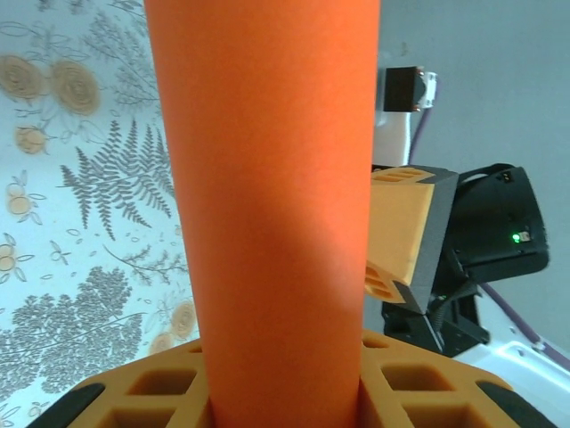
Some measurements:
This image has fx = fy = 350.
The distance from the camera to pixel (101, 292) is 276 mm.
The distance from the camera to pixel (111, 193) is 288 mm.
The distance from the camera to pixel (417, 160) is 690 mm.
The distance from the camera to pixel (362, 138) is 51 mm.
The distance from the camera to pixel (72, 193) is 256 mm.
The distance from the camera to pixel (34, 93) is 233 mm.
